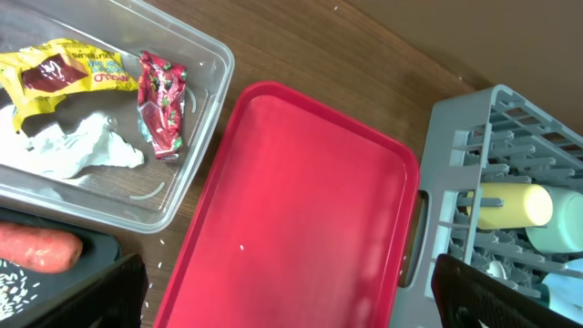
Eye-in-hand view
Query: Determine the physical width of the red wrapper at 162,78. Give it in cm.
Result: 4.7 cm
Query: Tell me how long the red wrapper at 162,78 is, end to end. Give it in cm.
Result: 11.0 cm
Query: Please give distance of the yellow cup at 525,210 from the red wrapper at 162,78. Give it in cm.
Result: 49.2 cm
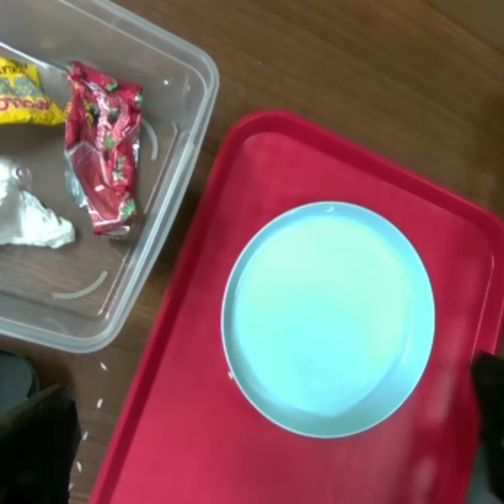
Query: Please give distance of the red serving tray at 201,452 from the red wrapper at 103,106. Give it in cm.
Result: 25.8 cm
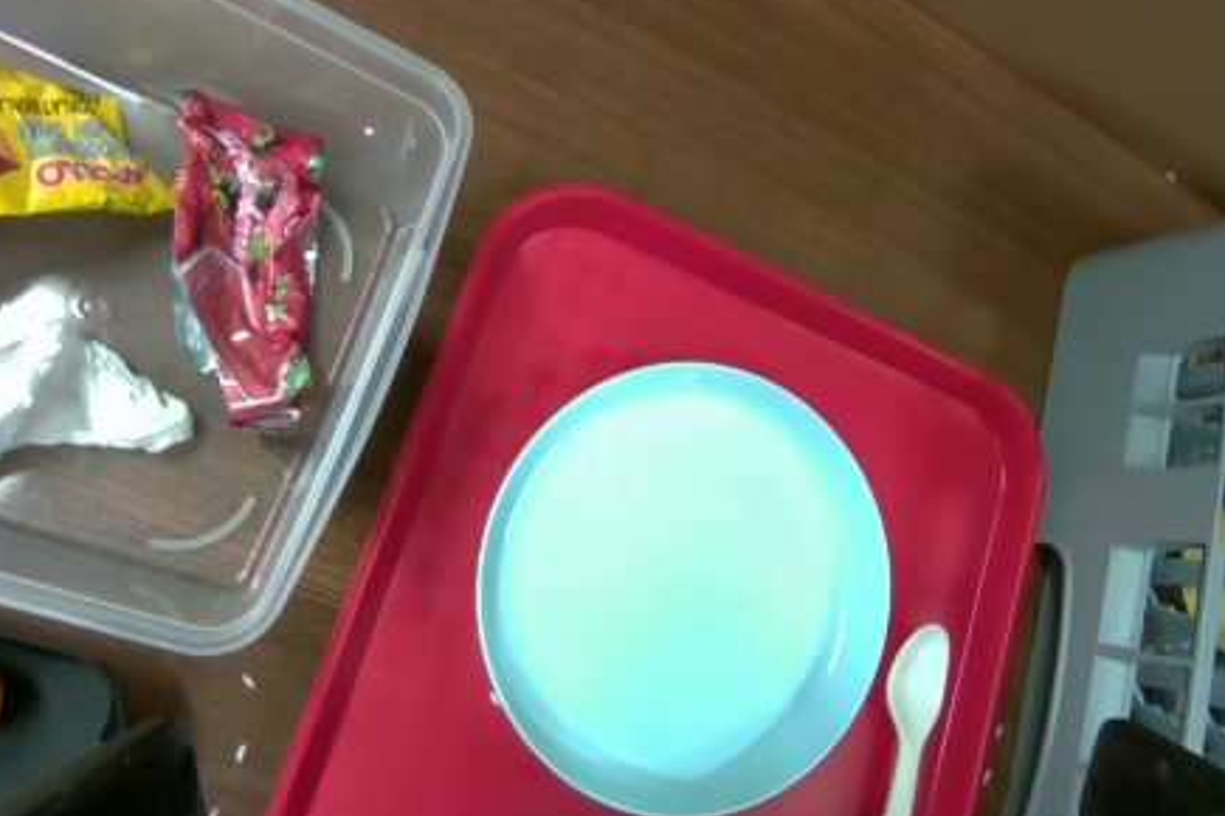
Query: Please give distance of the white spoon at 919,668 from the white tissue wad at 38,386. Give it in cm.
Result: 37.1 cm
